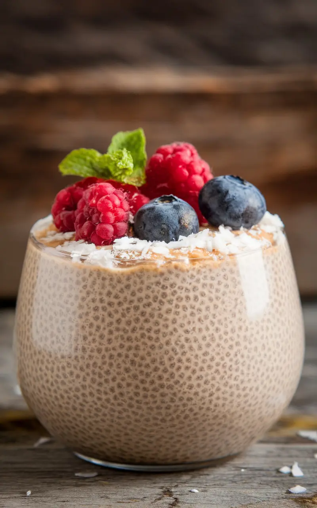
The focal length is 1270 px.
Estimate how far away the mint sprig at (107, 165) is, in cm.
39.4
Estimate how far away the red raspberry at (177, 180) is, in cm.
38.8
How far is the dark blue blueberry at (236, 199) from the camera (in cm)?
37.6
